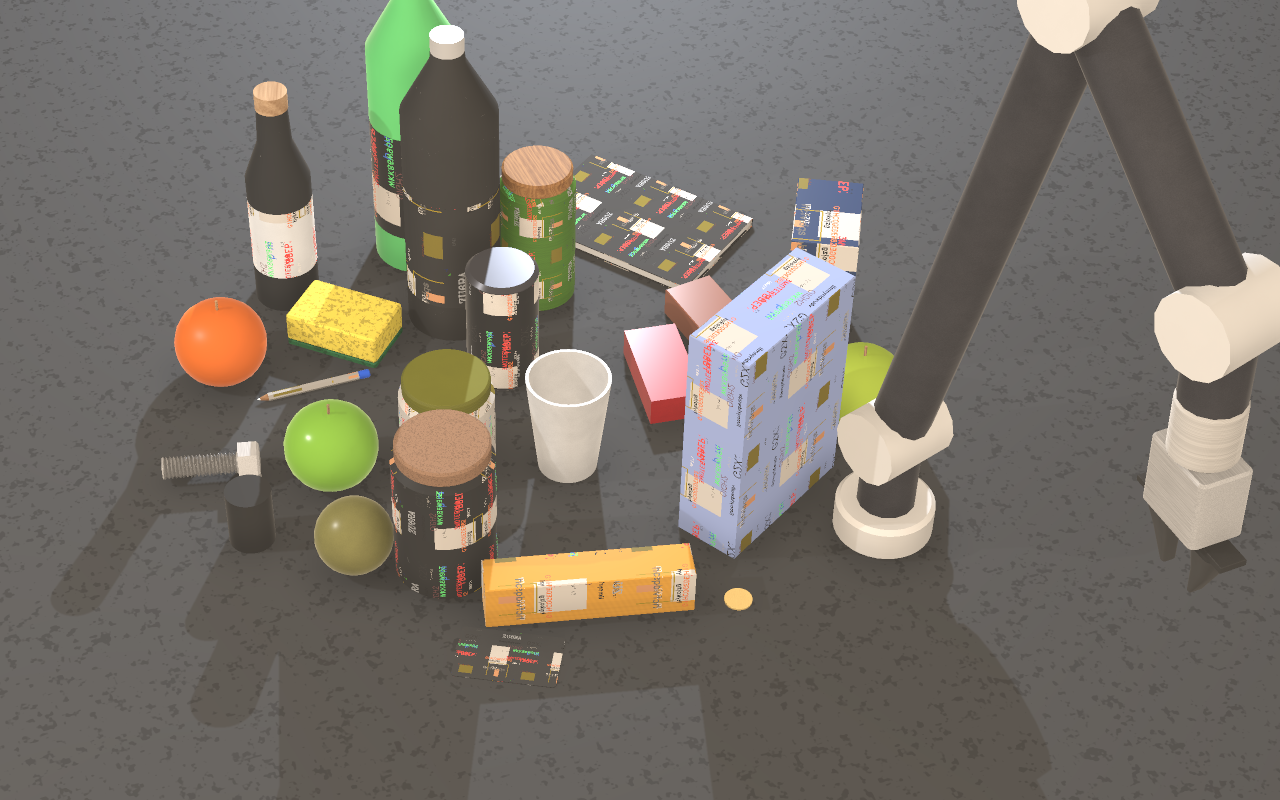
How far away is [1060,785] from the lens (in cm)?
184.5

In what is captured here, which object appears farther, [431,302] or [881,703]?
[431,302]

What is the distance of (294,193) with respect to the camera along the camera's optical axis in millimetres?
2152

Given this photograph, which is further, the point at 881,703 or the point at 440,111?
the point at 440,111

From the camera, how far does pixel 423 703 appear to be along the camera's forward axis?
1.89 meters

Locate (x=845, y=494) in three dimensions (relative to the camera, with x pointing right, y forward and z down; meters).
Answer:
(0.176, 2.028, 0.081)

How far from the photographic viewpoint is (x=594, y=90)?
8.273ft

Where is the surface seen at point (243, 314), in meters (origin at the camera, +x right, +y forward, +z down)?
(-0.356, 2.124, -0.077)

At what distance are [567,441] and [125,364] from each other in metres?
0.44

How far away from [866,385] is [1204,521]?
47.2cm

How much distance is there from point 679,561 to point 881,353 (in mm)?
298

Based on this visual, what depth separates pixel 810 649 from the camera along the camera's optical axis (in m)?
1.94

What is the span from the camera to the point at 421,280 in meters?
2.18

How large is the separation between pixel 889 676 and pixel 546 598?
0.940 feet

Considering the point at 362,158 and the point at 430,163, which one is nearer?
the point at 430,163

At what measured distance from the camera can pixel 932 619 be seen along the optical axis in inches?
77.58

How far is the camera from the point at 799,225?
82.70 inches
